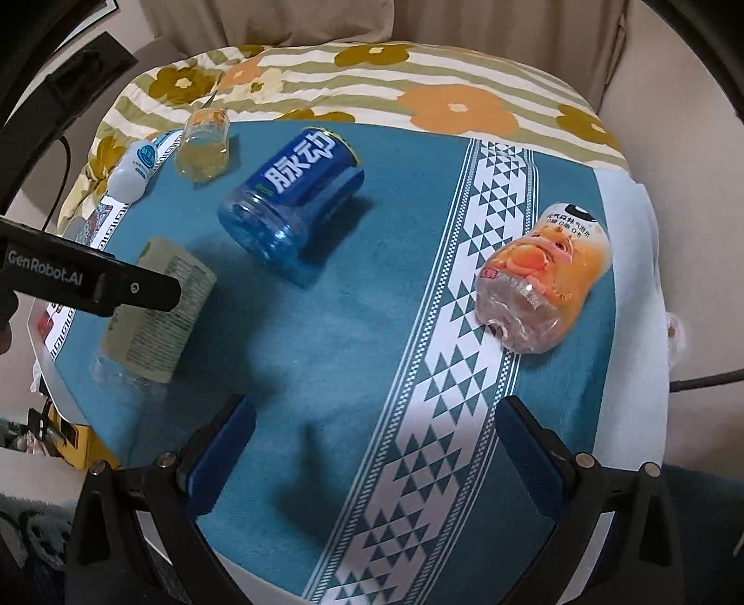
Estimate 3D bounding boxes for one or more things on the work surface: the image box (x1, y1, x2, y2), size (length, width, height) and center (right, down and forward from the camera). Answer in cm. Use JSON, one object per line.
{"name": "blue plastic bottle", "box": [218, 127, 364, 266], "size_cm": [8.8, 5.2, 6.2], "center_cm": [-4.6, -6.3, 17.6]}

